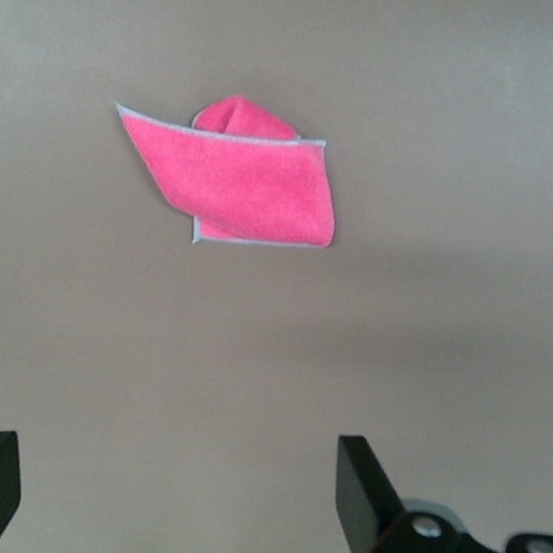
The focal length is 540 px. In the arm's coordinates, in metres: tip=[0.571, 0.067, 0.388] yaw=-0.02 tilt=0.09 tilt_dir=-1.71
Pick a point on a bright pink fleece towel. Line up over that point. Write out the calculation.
Bright pink fleece towel: at (238, 170)
Going straight down, the gripper lands at: (208, 230)
Gap right in the image ≈ 0.030 m
Gap up in the image ≈ 0.061 m
Image right, in the arm's axes = (cos(yaw), sin(yaw)) = (cos(-0.02), sin(-0.02)) = (1.000, -0.020)
Image up, in the arm's axes = (-sin(yaw), cos(yaw)) = (0.020, 1.000)
Move = gap right × image right + gap up × image up = 0.030 × (1.000, -0.020) + 0.061 × (0.020, 1.000) = (0.031, 0.060) m
Goal = tip + move = (0.571, 0.067) + (0.031, 0.060) = (0.602, 0.127) m
Distance to move = √(0.031² + 0.060²) = 0.068 m
Lined up to begin with (within 0.02 m)? 0.068 ≥ 0.02, so no
